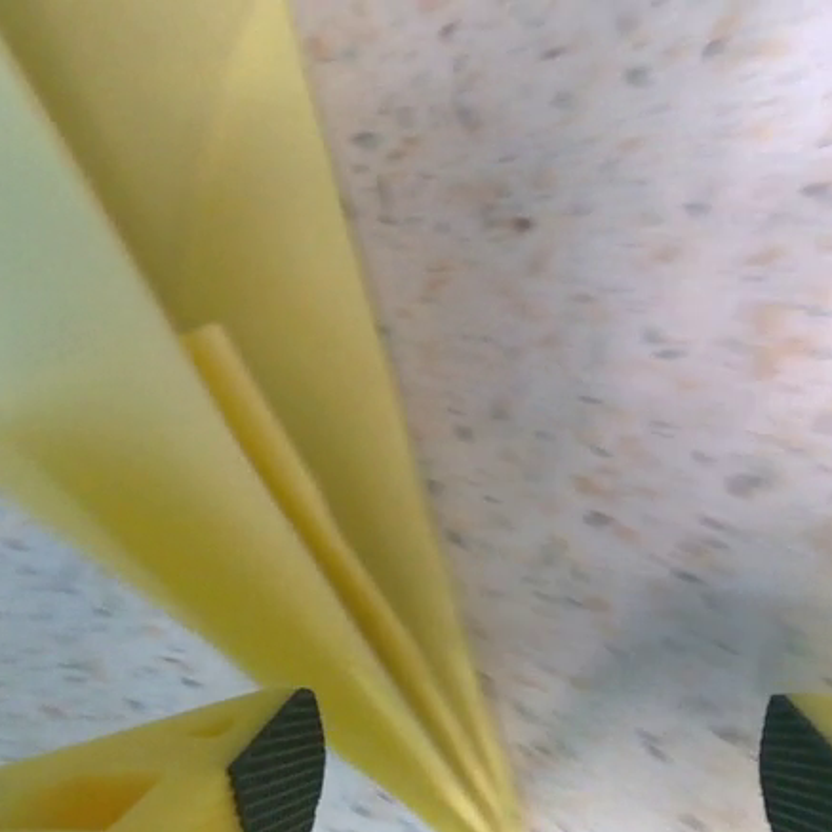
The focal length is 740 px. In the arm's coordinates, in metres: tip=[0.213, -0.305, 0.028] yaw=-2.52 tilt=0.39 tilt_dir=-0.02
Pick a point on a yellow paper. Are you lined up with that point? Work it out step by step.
Yellow paper: pixel (54, 356)
Where the gripper would land: (579, 657)
Gap right in the image ~ -0.092 m
Gap up in the image ~ 0.041 m
Image right, in the arm's axes = (cos(yaw), sin(yaw)) = (cos(-2.52), sin(-2.52)) = (-0.813, -0.582)
Image up, in the arm's axes = (-sin(yaw), cos(yaw)) = (0.582, -0.813)
Move = gap right * image right + gap up * image up = -0.092 * (-0.813, -0.582) + 0.041 * (0.582, -0.813) = (0.099, 0.020) m
Target = tip + move = (0.213, -0.305) + (0.099, 0.020) = (0.312, -0.285) m
Length of the move = sqrt(0.099**2 + 0.020**2) = 0.101 m
Lined up (within 0.02 m)? 0.101 >= 0.02, so no
